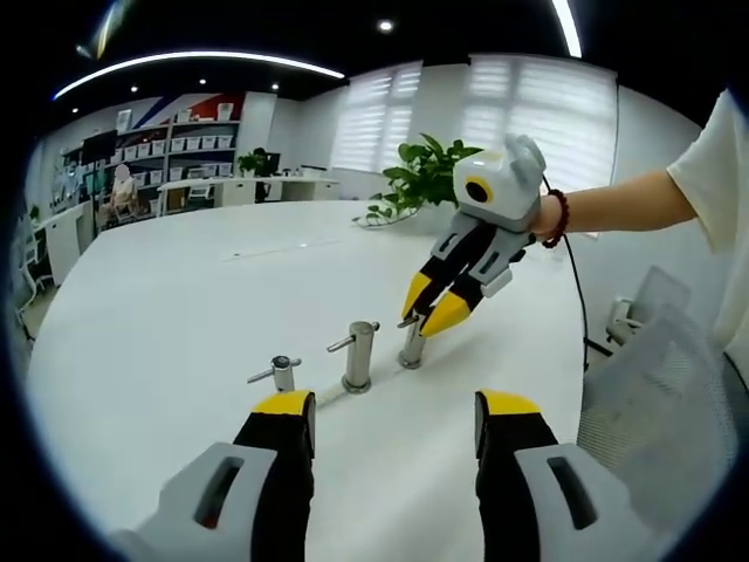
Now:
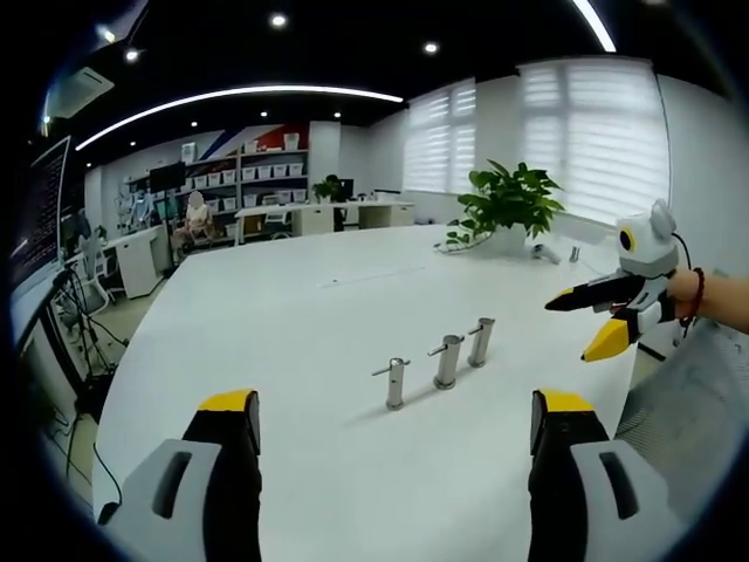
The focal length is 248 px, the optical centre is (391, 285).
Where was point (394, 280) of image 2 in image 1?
[304, 254]
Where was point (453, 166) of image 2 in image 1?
[384, 146]
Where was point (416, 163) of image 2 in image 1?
[347, 140]
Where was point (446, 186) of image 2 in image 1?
[374, 166]
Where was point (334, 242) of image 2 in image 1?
[247, 214]
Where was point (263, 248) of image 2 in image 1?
[175, 220]
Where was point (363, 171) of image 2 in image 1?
[292, 146]
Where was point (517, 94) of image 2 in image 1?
[464, 82]
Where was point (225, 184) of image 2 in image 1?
[153, 155]
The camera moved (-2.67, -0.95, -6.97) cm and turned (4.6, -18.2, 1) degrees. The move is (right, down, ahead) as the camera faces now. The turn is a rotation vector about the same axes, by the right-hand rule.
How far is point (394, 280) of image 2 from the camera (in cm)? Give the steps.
Match in image 1: (304, 254)
Lens distortion: small
With the camera's turn undone = (304, 254) rotated by (-4.6, 18.2, -1) degrees = (386, 276)
Parallax in x = 386 - 394 = -8 px, too small to triangulate
Estimated depth ≈ 58.0 cm
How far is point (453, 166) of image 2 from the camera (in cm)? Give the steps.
Match in image 1: (384, 146)
Lens distortion: too large to triangulate
Estimated depth ≈ 314.6 cm
